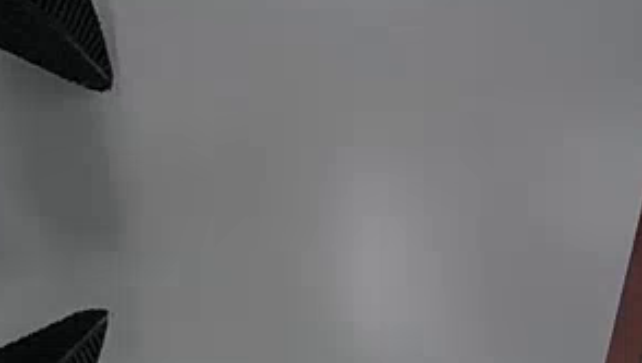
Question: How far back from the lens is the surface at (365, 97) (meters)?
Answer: 0.25 m

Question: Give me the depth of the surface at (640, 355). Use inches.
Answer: 110 in

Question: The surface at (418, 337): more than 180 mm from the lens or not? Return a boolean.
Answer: true

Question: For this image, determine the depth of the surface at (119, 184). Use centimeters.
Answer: 19 cm

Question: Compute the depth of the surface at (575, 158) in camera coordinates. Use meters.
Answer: 0.37 m

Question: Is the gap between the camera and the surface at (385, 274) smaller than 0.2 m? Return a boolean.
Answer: false

